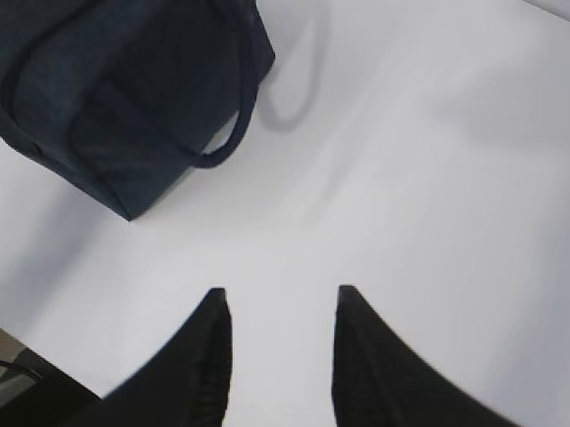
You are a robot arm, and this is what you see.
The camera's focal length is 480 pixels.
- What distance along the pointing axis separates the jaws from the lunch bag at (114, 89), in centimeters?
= 24.1
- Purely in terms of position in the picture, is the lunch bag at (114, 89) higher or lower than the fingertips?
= higher
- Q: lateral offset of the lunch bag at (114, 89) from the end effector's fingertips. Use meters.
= 0.107 to the left
